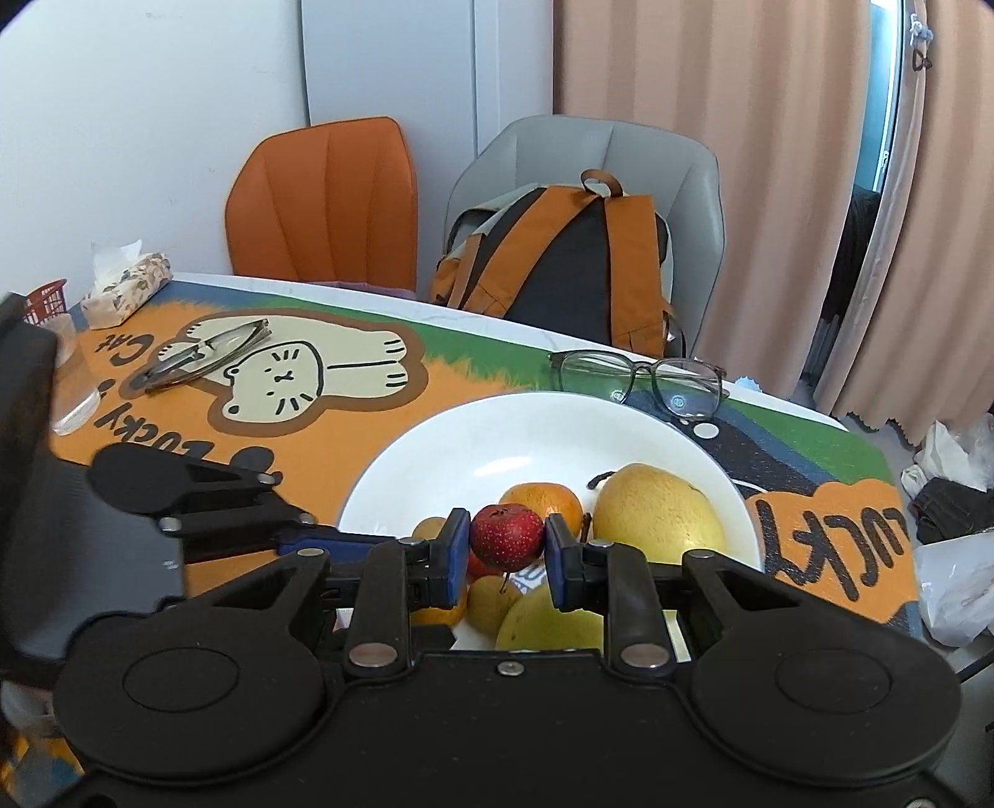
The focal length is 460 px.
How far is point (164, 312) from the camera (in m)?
0.48
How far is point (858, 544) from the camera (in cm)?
22.8
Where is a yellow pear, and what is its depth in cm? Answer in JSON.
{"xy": [650, 509], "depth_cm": 18.6}
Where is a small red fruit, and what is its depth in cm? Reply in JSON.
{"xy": [505, 534], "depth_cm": 13.1}
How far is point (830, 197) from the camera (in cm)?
95.9
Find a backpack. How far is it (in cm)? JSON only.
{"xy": [567, 259], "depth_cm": 59.9}
